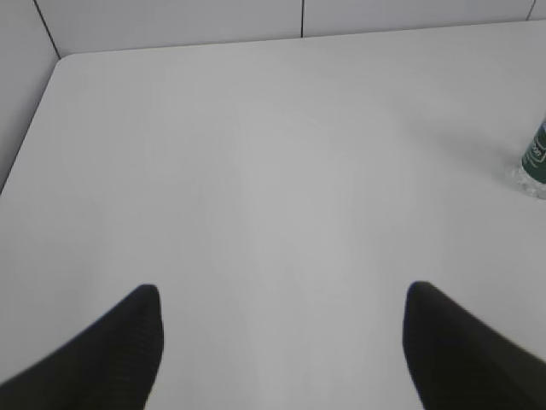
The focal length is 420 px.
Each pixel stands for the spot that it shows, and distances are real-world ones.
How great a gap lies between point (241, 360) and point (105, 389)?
11.37 inches

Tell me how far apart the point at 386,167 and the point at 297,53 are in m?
0.272

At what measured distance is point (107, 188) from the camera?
1.588ft

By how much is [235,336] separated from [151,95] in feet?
1.238

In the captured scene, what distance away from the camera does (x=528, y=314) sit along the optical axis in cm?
38.0

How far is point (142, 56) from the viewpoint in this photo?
2.186 feet

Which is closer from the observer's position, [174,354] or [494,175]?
[174,354]

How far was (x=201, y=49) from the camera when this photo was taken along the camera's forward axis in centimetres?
68.0

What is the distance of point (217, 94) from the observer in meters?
0.601

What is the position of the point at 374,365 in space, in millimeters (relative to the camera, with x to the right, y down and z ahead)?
(84, 144, 351)

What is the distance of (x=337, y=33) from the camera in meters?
0.706

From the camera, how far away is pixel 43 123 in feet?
1.842

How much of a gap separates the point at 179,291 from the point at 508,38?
25.73 inches

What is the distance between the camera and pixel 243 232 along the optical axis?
440 millimetres

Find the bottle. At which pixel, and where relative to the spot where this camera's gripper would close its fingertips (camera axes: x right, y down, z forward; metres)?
(536, 163), offset (0.275, -0.064, 0.327)

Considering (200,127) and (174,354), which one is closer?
(174,354)

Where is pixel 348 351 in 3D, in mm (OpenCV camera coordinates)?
(64, 136, 358)

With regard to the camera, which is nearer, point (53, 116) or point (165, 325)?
point (165, 325)
